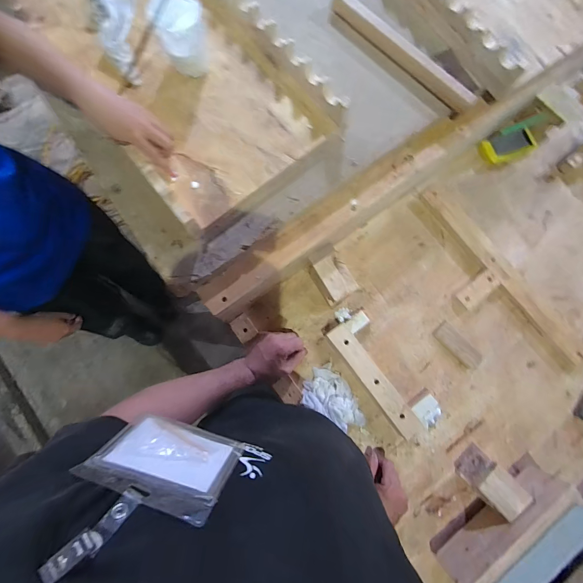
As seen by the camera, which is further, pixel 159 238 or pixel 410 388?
pixel 410 388

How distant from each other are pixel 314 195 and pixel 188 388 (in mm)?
403

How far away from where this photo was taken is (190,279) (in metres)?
0.550

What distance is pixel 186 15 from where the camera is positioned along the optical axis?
1.710 feet

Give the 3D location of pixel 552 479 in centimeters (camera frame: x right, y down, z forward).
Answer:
(44.4, 32.1, 54.0)

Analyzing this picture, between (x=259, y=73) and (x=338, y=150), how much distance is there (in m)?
0.215

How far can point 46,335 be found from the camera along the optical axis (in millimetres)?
710

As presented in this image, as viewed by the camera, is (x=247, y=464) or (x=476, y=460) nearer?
(x=247, y=464)

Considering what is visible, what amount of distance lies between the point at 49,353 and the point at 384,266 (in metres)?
1.509

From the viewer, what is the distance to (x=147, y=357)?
1545 millimetres

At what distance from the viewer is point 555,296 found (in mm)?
698

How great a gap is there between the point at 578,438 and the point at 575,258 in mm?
386

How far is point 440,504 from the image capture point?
611mm

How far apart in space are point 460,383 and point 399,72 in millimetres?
644

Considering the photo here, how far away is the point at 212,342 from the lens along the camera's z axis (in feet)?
4.812

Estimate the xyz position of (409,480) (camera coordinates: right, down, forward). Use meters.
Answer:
(0.231, 0.370, 0.621)

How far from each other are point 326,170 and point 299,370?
0.403 m

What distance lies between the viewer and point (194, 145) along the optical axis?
1.877ft

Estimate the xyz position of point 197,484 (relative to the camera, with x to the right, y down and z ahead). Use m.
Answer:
(-0.068, 0.139, 0.229)

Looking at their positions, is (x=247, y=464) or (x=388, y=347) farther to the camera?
(x=388, y=347)

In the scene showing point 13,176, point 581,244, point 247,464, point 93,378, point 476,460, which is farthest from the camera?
point 93,378

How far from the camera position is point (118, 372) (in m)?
1.507

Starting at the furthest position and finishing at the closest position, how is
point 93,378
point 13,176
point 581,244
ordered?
point 93,378, point 581,244, point 13,176
